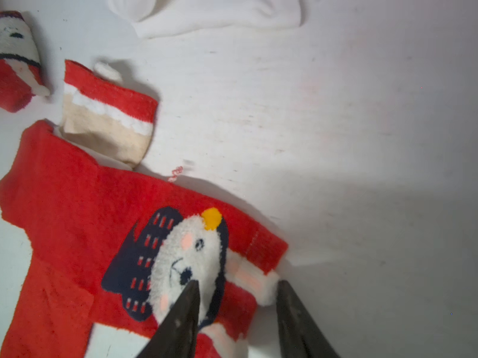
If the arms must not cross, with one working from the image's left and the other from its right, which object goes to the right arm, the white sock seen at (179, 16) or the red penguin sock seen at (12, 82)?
the white sock
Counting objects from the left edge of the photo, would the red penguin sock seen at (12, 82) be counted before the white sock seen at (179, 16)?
yes
